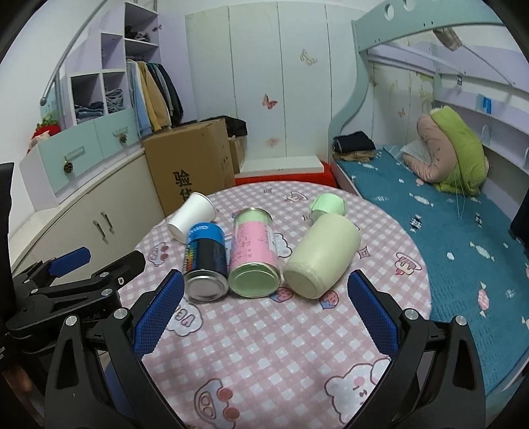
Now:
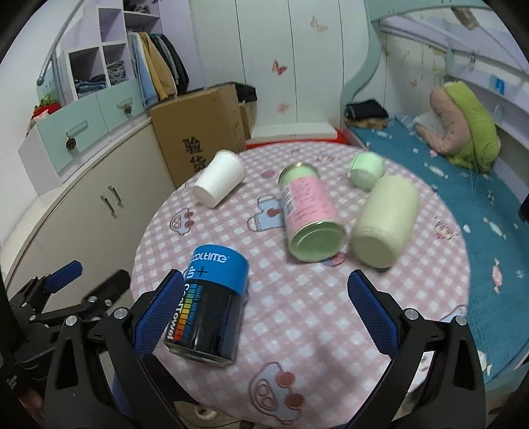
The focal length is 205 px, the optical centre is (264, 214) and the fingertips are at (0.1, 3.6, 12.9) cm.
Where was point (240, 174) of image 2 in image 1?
[210, 214]
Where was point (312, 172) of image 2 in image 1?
[263, 216]
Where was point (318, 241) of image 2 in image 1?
[251, 280]
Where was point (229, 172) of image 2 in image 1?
[199, 213]
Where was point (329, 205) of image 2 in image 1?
[264, 248]
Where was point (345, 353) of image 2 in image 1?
[280, 379]
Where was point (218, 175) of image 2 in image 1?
[188, 215]
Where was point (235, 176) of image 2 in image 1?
[205, 216]
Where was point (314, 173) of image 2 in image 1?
[266, 216]
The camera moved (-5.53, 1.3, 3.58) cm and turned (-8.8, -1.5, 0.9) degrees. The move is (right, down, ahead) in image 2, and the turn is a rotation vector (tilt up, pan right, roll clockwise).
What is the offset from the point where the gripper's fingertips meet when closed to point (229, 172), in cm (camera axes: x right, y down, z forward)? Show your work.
In image 1: (199, 213)
Lens distortion: too large to triangulate
Depth by eye ≈ 34.7 cm
Right of the camera ≈ -5.9 cm
Down from the camera ≈ -7.3 cm
From the fingertips = (right, down, depth) − fingertips = (-5.9, -7.3, 34.7) − (0.1, 3.6, 12.9) = (-6.0, -10.9, 21.8) cm
Between the fingers? no
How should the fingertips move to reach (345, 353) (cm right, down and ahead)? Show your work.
In image 1: (280, 379)
Lens distortion: too large to triangulate
Depth by eye ≈ 15.5 cm
Right of the camera ≈ 8.0 cm
Down from the camera ≈ 13.7 cm
From the fingertips = (right, down, depth) − fingertips = (8.0, 13.7, 15.5) − (0.1, 3.6, 12.9) = (7.9, 10.1, 2.6) cm
Between the fingers? no
